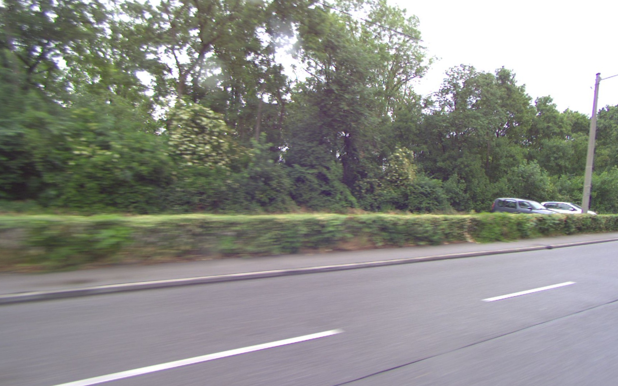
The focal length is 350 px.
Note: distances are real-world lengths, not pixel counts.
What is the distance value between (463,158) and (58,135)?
3209 centimetres

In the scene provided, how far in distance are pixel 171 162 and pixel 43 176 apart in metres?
5.57

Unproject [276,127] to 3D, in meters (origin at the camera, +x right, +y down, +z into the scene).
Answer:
(-2.70, -5.35, 30.21)

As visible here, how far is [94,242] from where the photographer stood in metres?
7.07

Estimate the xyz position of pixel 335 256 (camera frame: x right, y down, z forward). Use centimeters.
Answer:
(67, 154, 893)

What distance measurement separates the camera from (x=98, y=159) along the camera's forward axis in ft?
56.7

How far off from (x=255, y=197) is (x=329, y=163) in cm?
649

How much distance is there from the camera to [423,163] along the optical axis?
117 ft

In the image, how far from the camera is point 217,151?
21.3 meters

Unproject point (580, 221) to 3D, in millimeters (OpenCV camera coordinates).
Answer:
(14394, 1431, 18603)

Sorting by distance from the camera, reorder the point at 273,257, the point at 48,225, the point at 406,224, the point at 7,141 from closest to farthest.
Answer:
the point at 48,225, the point at 273,257, the point at 406,224, the point at 7,141

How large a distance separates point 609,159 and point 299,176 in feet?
137

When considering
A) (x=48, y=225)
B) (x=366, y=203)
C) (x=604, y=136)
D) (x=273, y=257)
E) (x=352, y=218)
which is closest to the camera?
(x=48, y=225)

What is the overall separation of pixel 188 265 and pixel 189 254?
51 centimetres

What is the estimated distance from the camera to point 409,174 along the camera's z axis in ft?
98.2

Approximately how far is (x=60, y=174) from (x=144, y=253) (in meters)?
12.6

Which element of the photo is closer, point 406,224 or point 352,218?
point 352,218

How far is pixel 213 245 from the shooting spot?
27.1 ft

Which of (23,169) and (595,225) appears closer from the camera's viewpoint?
(23,169)

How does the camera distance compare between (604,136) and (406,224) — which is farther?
(604,136)

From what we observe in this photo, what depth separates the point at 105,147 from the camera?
1831 centimetres

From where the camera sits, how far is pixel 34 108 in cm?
1655

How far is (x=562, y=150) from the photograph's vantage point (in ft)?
134
